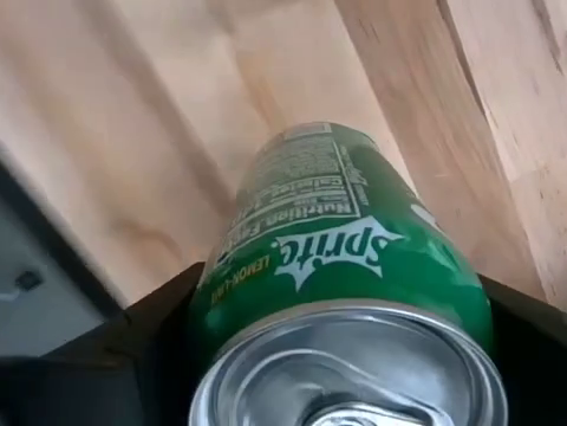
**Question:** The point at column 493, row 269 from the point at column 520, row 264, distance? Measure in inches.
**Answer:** About 0.6 inches

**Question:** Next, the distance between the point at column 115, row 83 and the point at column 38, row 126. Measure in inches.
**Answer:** About 1.9 inches

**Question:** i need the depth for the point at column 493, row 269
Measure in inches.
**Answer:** About 8.2 inches

